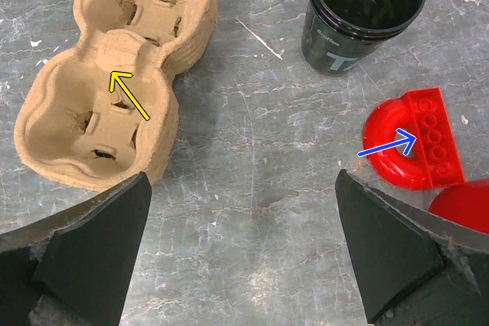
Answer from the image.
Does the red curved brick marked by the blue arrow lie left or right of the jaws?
right
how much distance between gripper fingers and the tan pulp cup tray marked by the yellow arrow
161 mm
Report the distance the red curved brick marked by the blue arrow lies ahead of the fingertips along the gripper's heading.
126 mm
